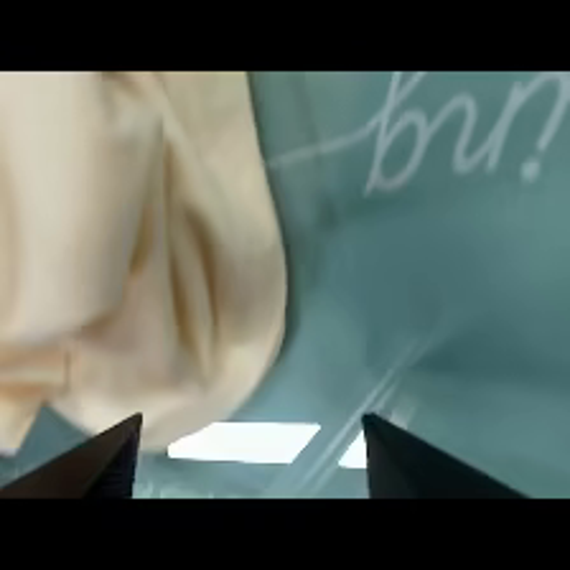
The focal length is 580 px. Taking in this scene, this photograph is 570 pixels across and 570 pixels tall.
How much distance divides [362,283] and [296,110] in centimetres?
5.2

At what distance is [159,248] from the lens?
18.5 cm

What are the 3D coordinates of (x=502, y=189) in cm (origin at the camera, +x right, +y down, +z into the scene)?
(6.1, -3.0, 13.9)

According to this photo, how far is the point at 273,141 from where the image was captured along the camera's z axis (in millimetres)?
168

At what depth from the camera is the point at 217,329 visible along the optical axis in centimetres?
19.4

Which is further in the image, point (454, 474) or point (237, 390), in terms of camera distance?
point (237, 390)

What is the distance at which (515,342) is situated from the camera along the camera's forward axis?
15.3 centimetres

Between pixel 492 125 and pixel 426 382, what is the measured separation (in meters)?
0.074

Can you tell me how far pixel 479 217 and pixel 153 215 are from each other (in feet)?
0.309

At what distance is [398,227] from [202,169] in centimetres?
6.0

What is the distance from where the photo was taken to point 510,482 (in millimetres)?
171

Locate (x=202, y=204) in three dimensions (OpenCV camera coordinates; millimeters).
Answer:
(-14, -34, 176)

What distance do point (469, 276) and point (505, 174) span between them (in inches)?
1.07

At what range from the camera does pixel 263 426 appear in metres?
0.219

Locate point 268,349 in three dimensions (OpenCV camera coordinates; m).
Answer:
(0.007, 0.011, 0.194)

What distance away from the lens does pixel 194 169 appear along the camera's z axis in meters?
0.174

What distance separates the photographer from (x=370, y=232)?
6.42 inches

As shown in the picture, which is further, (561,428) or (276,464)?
(276,464)

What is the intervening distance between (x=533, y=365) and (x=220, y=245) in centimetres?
9.4

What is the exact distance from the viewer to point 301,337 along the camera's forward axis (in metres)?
0.192
